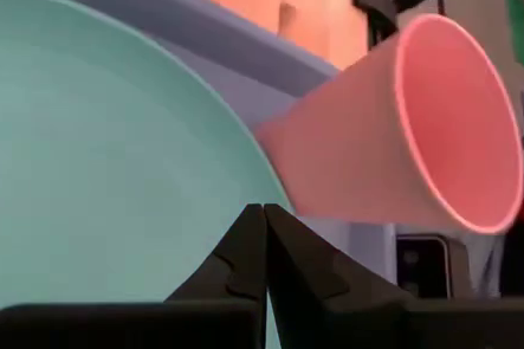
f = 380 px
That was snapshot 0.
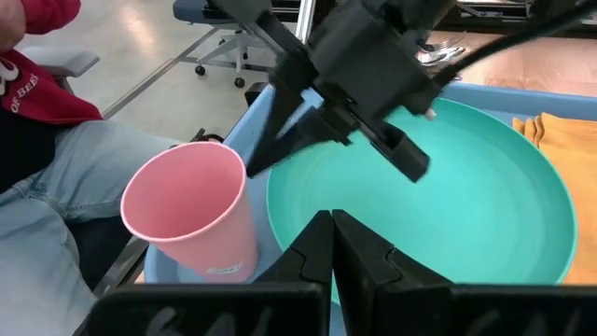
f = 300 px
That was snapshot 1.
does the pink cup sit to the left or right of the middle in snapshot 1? Left
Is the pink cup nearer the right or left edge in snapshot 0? Right
